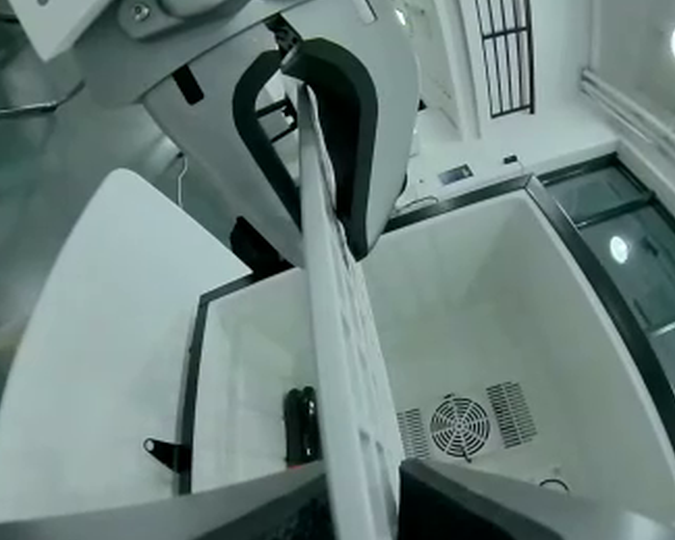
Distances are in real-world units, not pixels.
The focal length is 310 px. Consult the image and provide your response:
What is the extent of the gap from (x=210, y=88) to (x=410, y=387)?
0.434 meters

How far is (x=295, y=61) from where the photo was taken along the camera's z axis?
0.106 m

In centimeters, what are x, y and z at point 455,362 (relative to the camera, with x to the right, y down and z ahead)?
(17.3, 13.5, 42.4)

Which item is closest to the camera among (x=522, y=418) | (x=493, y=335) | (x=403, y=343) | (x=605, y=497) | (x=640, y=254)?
(x=605, y=497)

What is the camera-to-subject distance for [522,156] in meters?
3.987

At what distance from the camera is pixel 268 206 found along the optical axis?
0.123m

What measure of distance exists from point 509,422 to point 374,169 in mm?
388

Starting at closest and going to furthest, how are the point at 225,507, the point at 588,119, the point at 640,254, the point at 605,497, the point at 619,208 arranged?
the point at 225,507, the point at 605,497, the point at 640,254, the point at 619,208, the point at 588,119

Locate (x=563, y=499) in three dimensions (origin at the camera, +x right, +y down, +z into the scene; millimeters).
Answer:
(52, 54, 50)

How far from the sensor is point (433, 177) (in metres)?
4.515

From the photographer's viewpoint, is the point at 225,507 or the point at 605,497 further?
the point at 605,497

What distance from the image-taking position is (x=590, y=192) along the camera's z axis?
3.569 m

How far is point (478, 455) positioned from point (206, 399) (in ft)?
1.131

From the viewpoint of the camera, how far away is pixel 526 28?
3.413 meters

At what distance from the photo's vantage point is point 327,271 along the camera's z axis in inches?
4.33

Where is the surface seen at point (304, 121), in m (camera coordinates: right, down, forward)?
(-0.015, -0.063, 0.130)

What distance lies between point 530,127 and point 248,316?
215.25 inches

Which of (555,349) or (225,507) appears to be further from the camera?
(555,349)

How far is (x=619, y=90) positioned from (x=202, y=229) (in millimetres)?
6045

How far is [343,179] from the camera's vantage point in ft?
0.438

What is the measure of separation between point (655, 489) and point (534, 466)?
0.194m

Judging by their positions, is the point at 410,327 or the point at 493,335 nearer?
the point at 493,335

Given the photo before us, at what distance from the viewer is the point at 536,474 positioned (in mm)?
290
